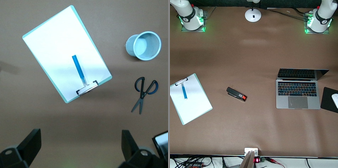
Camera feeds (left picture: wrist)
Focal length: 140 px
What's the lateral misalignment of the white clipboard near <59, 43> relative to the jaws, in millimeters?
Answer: 108 left
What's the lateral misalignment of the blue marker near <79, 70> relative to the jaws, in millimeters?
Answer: 34 left
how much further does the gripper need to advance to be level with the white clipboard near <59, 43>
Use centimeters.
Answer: 37.7
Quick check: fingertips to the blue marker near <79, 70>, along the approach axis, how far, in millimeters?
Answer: 379
